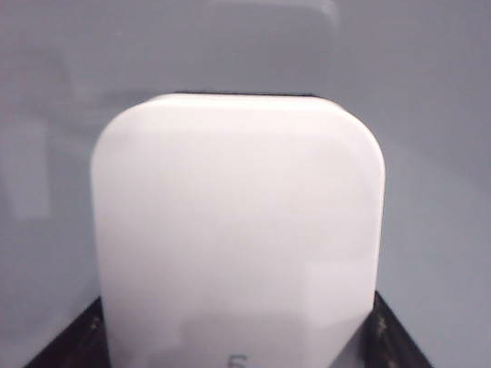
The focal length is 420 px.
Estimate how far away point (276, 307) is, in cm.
9.4
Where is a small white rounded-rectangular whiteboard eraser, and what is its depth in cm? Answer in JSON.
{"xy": [237, 202], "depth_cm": 8.9}
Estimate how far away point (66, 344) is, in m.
0.079
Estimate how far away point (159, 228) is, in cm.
8.9
